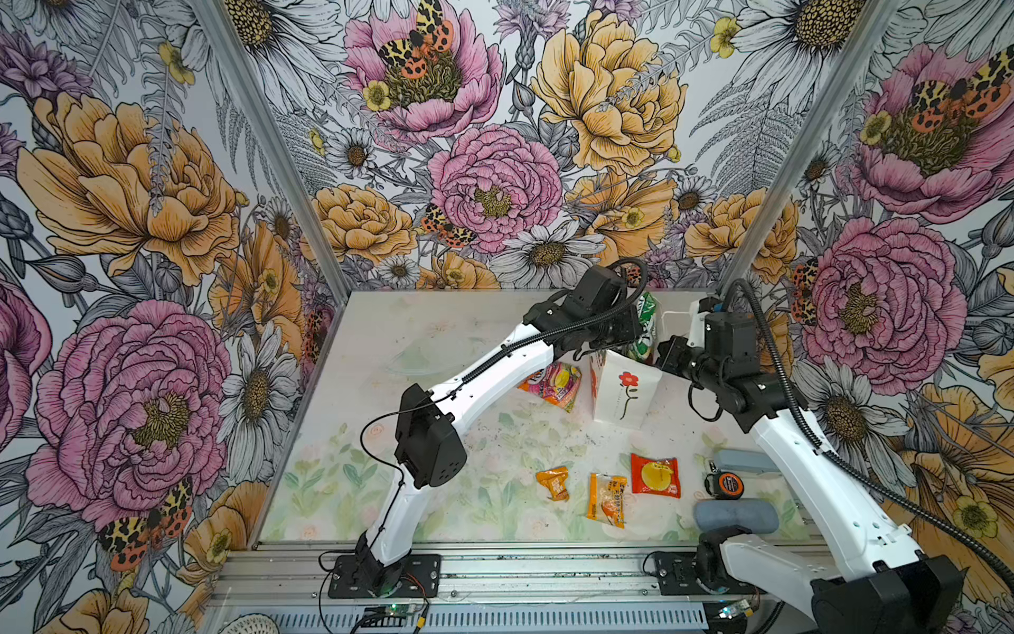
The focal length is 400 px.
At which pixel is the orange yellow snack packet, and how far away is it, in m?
(606, 494), 0.836 m
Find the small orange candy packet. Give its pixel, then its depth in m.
(554, 479), 0.855 m
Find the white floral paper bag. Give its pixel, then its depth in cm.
(622, 387), 82.0 cm
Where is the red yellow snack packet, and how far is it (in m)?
(660, 477), 0.863 m
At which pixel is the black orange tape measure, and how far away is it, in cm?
(725, 485), 83.4 cm
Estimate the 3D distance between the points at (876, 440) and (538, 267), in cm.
85.9
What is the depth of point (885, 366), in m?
0.745
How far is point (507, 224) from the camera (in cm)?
108.4
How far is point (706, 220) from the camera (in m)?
1.088
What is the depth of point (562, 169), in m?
0.972
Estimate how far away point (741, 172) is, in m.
0.988
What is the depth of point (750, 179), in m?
1.006
